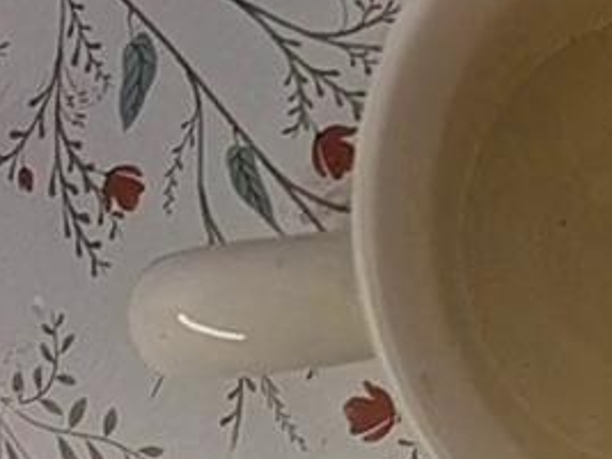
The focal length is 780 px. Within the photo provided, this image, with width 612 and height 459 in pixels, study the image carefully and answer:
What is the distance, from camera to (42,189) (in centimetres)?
19.2

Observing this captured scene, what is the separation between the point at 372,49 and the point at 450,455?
0.111 meters

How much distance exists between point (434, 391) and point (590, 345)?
6.5 centimetres

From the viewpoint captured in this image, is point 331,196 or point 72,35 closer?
point 331,196

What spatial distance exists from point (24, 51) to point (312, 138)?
87mm

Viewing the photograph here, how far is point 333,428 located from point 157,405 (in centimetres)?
4.3

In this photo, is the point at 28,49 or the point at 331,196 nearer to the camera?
the point at 331,196

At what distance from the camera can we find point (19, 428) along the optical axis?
190 millimetres

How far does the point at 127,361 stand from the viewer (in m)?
0.180

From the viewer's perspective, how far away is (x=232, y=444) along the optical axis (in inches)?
6.70

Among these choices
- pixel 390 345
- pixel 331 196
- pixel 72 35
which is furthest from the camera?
pixel 72 35

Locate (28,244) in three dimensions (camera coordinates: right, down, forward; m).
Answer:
(-0.071, 0.005, 0.192)

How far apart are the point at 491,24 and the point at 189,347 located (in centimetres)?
5.3

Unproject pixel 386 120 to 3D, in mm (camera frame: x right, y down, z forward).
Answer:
(8, -11, 76)

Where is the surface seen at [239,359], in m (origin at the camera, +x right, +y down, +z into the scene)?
(-0.008, 0.016, 0.095)

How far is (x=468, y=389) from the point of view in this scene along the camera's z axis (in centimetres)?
7.7

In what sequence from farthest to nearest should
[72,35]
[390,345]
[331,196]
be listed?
[72,35] → [331,196] → [390,345]

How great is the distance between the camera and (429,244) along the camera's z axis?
7.8cm

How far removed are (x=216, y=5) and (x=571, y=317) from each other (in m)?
0.108

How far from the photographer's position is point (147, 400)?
0.178 m

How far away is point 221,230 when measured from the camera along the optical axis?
6.86 inches

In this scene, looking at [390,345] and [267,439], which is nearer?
[390,345]

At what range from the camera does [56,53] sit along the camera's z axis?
19.3cm
